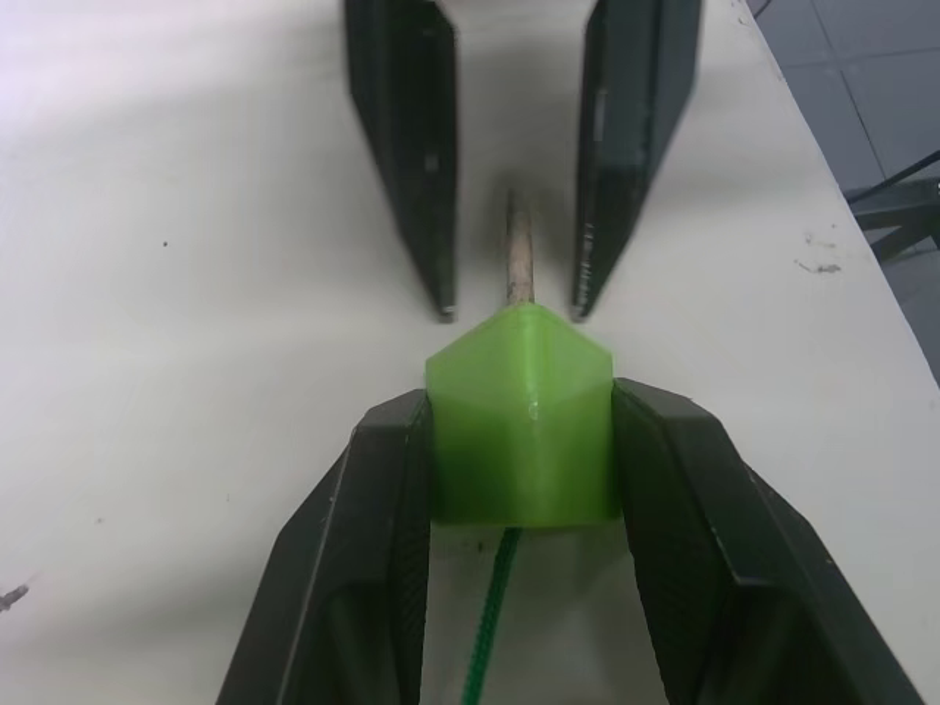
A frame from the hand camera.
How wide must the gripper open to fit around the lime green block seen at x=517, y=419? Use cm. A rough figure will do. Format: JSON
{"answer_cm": 3}
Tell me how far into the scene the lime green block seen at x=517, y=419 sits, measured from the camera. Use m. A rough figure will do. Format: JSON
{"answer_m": 0.08}
